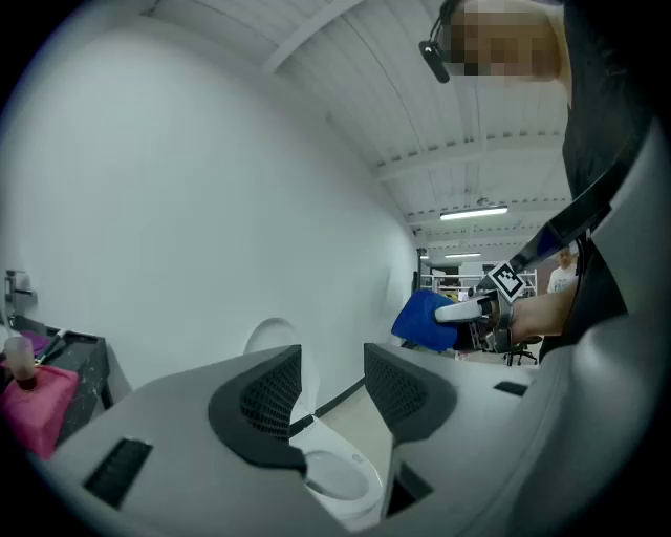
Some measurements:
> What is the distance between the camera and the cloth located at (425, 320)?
22.3 centimeters
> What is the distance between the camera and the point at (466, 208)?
216.1 centimeters
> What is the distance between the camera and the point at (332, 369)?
103.6 centimeters
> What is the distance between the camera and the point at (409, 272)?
256.8 centimeters
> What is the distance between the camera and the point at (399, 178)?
189.4 centimeters
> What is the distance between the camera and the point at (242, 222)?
63.7 centimeters
